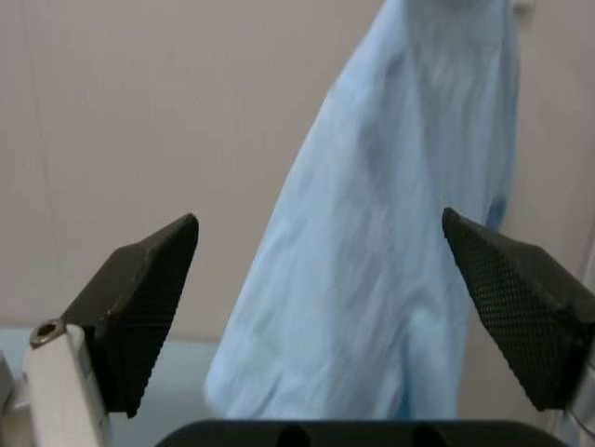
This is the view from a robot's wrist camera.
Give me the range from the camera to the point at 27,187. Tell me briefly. The depth at the point at 27,187 is 58.7 cm.
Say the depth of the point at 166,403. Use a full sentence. From the viewpoint of this photo, the point at 166,403 is 61.5 cm away.
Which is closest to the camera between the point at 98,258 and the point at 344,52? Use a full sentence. For the point at 98,258 versus the point at 344,52, closer to the camera is the point at 344,52.
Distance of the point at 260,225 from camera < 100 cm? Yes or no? Yes.
